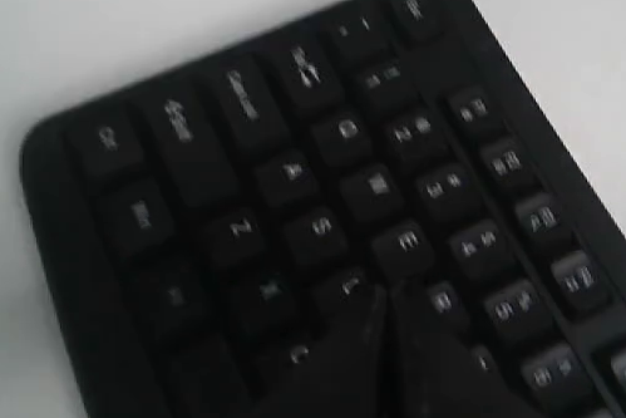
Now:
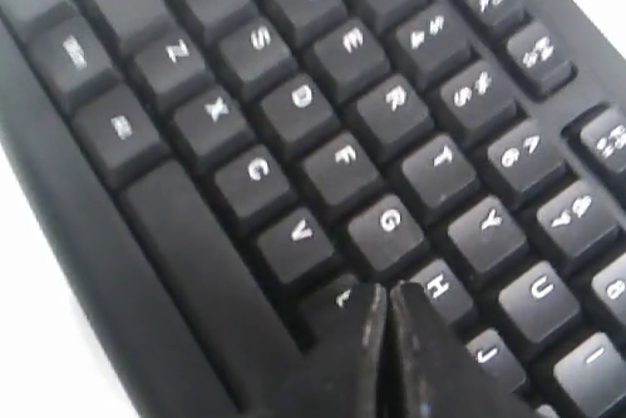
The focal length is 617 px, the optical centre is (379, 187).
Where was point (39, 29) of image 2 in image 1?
[108, 186]
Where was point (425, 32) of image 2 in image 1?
[478, 248]
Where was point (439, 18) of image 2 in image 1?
[492, 236]
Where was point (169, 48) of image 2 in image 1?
[234, 226]
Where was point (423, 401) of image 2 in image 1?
on the gripper
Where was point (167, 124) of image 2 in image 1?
[220, 303]
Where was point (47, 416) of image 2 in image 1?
out of view
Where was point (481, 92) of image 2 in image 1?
[523, 318]
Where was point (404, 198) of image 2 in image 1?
hidden
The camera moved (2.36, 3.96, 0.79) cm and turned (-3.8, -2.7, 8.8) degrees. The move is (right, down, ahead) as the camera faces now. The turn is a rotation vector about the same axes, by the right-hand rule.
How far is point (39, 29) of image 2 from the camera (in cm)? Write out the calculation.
Same point in image 1: (108, 186)
Lens distortion: small
Corrected for the turn = (108, 186) rotated by (3.8, 2.7, -8.8) degrees = (142, 184)
Parallax in y = 184 − 29 = 155 px
Pixels from centre = 184 − 187 = -3 px
Depth = (focal length × move down − pixels from centre × move ahead) ÷ parallax = (617 × 3.96 − (-3) × 0.79) ÷ 155 = (2443.32 − (-2.37)) ÷ 155 = 2445.69 ÷ 155 = 15.8 cm
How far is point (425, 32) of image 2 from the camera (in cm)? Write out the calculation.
Same point in image 1: (478, 248)
Lens distortion: small
Corrected for the turn = (478, 248) rotated by (3.8, 2.7, -8.8) degrees = (513, 189)
Parallax in y = 189 − 32 = 157 px
Pixels from centre = 189 − 187 = 2 px
Depth = (focal length × move down − pixels from centre × move ahead) ÷ parallax = (617 × 3.96 − 2 × 0.79) ÷ 157 = (2443.32 − 1.58) ÷ 157 = 2441.74 ÷ 157 = 15.6 cm
